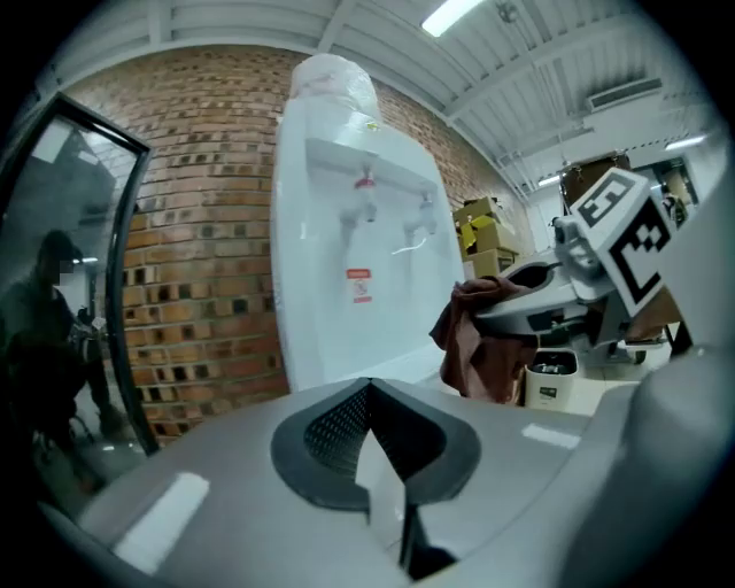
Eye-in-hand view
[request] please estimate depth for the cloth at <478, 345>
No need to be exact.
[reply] About 139 millimetres.
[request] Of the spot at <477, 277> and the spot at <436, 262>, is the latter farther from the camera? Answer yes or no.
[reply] No
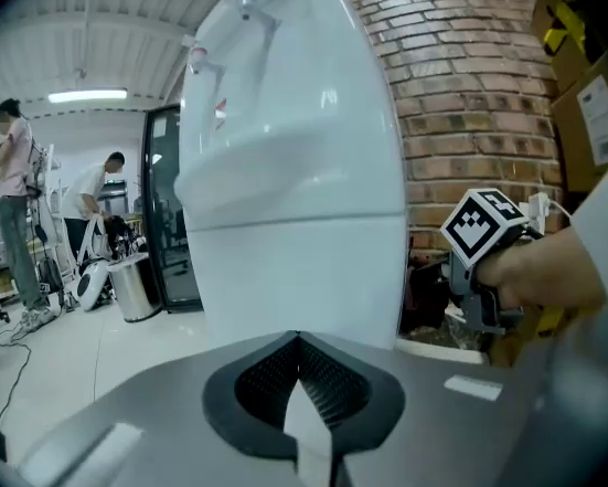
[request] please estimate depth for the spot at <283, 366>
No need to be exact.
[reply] About 83 millimetres.
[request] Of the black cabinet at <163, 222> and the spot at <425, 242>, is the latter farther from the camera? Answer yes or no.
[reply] No
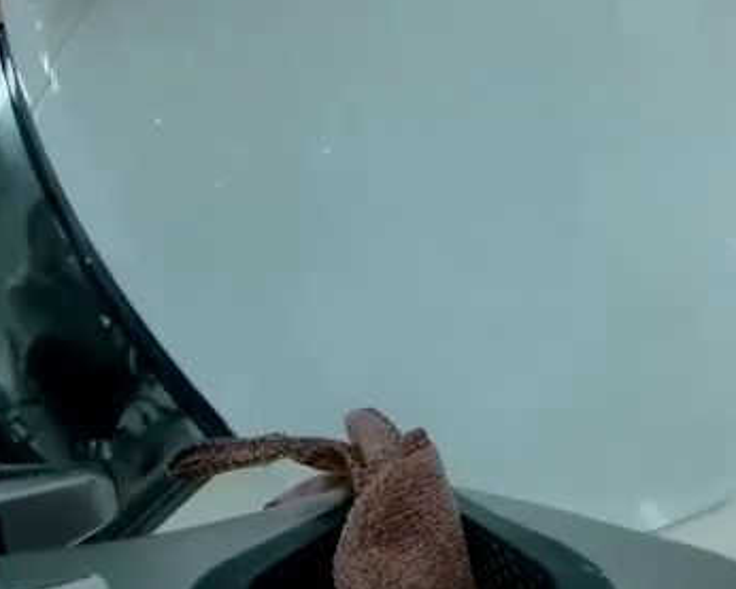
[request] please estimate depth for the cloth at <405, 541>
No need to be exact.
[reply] About 58 millimetres.
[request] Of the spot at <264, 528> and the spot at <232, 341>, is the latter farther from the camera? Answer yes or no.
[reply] Yes
